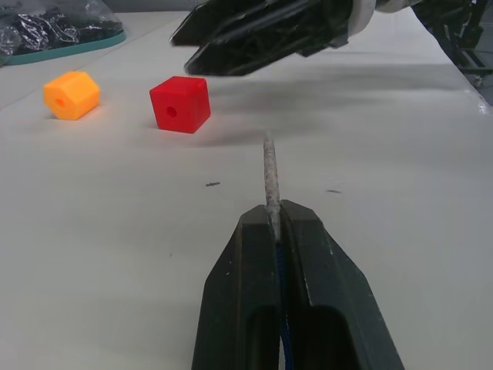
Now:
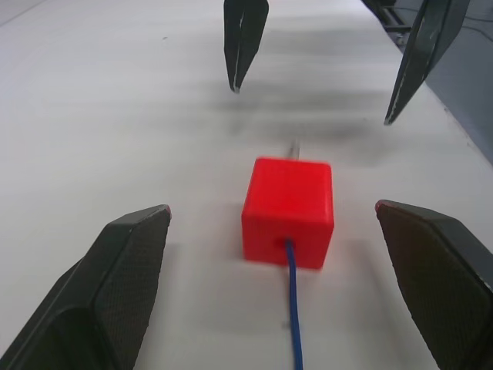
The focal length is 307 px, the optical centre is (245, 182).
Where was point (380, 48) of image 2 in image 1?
[433, 59]
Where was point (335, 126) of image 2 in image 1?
[383, 103]
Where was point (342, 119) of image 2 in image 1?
[390, 100]
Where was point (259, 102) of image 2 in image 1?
[326, 87]
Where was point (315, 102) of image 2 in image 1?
[370, 89]
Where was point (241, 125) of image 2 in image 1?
[311, 99]
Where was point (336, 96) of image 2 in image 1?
[388, 86]
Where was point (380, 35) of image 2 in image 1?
[437, 50]
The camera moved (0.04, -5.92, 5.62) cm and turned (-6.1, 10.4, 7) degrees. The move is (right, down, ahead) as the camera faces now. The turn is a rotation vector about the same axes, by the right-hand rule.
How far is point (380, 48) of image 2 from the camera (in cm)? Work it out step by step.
In image 1: (433, 59)
Lens distortion: small
Corrected for the turn = (433, 59) rotated by (6.1, -10.4, -7) degrees = (354, 13)
Shift in y = 13 - 48 = -35 px
Pixels from centre = 13 - 182 = -169 px
Depth = (focal length × move down - pixels from centre × move ahead) / shift = (307 × (-5.92) - (-169) × 5.62) / (-35) = (-1817.44 - (-949.78)) / (-35) = -867.66 / (-35) = 24.8 cm
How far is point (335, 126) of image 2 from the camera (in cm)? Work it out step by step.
In image 1: (383, 103)
Lens distortion: small
Corrected for the turn = (383, 103) rotated by (6.1, -10.4, -7) degrees = (312, 60)
Shift in y = 60 - 126 = -66 px
Pixels from centre = 60 - 182 = -122 px
Depth = (focal length × move down - pixels from centre × move ahead) / shift = (307 × (-5.92) - (-122) × 5.62) / (-66) = (-1817.44 - (-685.64)) / (-66) = -1131.8 / (-66) = 17.1 cm
